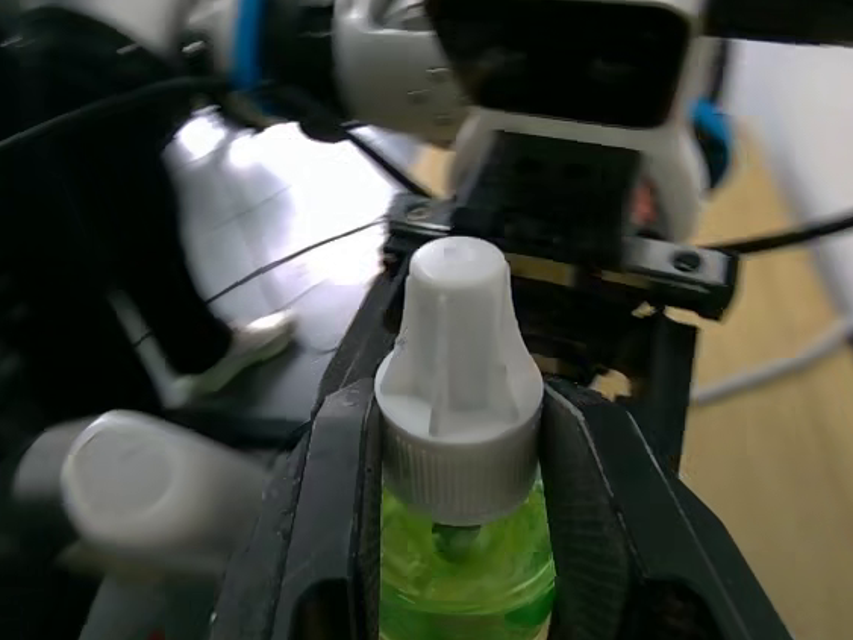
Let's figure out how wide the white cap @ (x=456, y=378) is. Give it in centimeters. 2.6 cm
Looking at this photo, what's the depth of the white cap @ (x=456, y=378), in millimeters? 85 mm
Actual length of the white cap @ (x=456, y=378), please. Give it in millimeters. 46 mm
